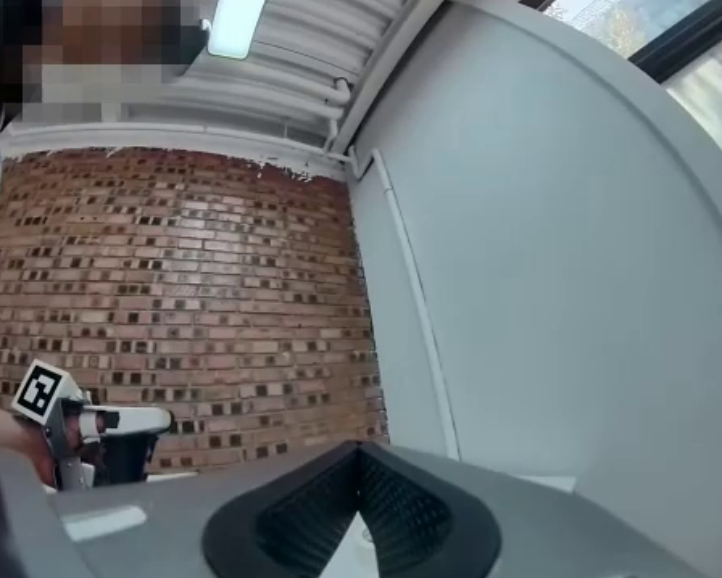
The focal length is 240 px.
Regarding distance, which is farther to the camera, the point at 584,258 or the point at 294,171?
the point at 294,171

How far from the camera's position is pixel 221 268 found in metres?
1.025

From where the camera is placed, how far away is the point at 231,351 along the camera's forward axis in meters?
0.890

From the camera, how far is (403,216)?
3.674 ft

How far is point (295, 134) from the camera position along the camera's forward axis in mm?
1735

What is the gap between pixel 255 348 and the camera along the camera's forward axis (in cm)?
94.2

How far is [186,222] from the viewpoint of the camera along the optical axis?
3.382 ft

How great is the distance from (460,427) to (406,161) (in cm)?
117.1

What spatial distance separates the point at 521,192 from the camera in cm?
62.7

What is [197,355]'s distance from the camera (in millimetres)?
821

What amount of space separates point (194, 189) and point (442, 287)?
1.324 meters

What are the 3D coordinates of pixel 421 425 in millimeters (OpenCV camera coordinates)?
(245, 545, 861)

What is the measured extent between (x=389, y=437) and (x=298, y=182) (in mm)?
1561

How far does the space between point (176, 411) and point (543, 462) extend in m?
1.196

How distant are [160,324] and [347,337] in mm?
828

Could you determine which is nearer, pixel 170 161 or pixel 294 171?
pixel 170 161

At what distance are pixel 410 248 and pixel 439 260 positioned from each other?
18.2cm

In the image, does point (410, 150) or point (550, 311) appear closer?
point (550, 311)

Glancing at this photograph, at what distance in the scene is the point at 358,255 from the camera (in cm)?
145.1

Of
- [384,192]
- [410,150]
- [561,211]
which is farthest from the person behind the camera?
[384,192]

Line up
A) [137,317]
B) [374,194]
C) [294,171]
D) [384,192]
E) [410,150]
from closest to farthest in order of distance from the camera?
[137,317], [410,150], [384,192], [374,194], [294,171]

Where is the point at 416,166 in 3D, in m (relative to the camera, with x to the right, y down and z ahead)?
(0.251, -0.566, 1.064)

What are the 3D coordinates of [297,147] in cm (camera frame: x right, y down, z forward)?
(-39.9, -90.9, 144.3)
